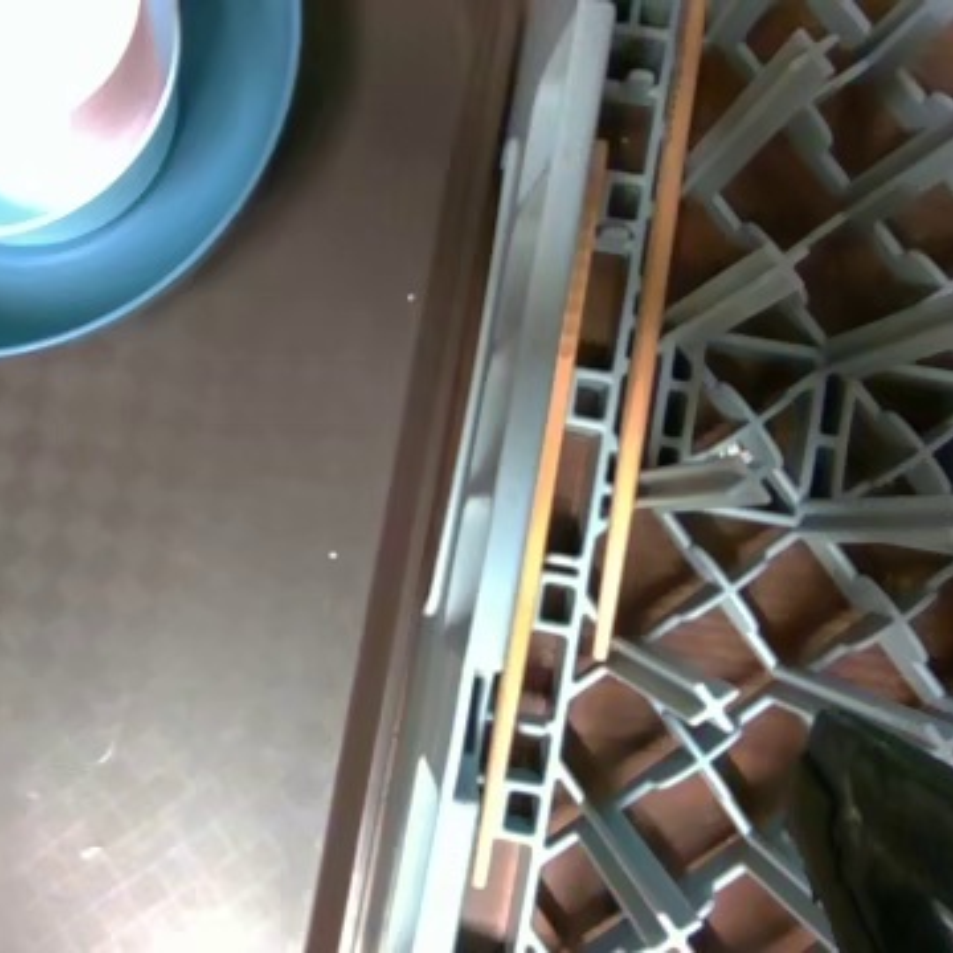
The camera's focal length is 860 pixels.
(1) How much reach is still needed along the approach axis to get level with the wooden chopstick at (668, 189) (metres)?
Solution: 0.217 metres
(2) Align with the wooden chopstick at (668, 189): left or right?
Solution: right
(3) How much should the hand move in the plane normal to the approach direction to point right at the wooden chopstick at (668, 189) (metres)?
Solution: 0.098 metres to the right / 0.040 metres up
